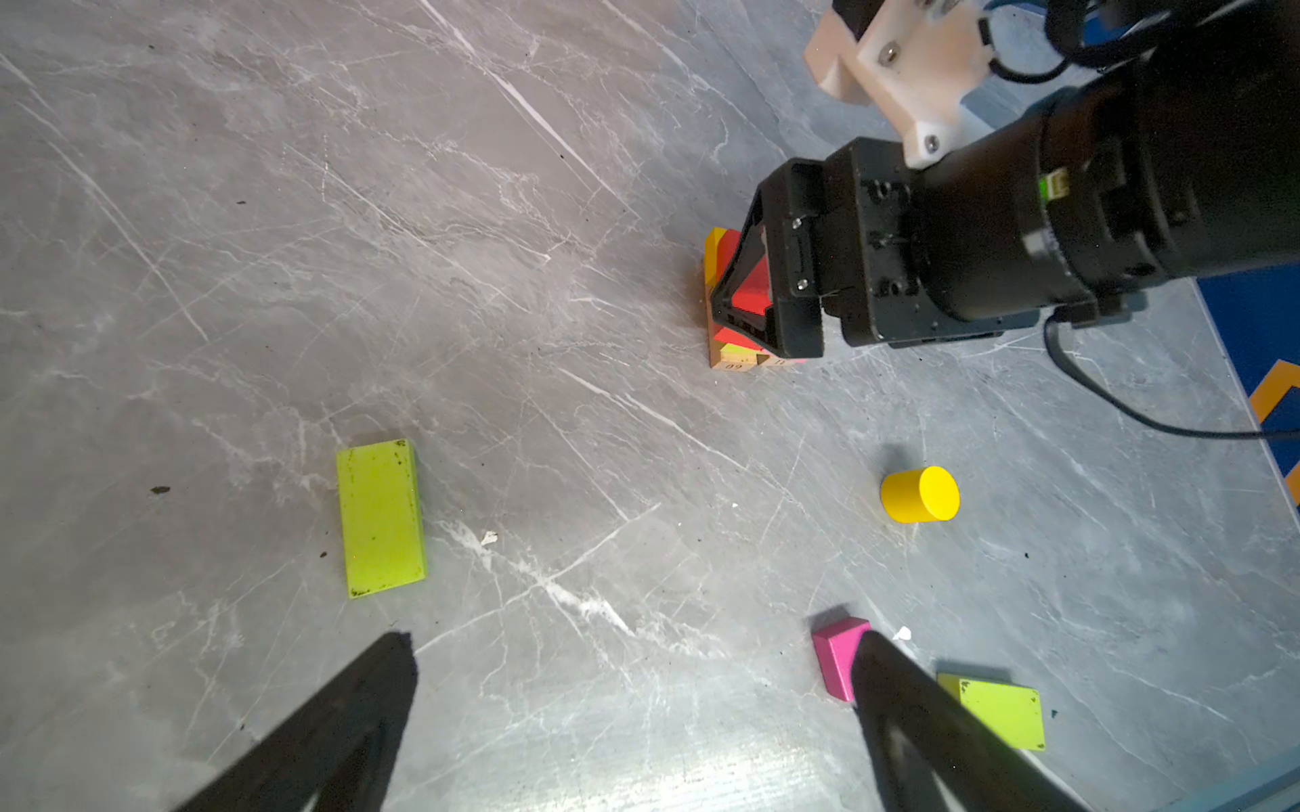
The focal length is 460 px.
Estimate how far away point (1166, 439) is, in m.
0.395
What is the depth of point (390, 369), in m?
0.234
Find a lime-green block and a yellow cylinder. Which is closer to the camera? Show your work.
Lime-green block: at (376, 469), depth ≈ 20.7 cm
Yellow cylinder: at (918, 494), depth ≈ 27.0 cm
Compare the depths: 20.7 < 27.0
Closer: lime-green block
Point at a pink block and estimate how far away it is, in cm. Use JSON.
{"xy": [837, 638], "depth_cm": 24.7}
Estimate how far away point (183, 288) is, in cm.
21.8
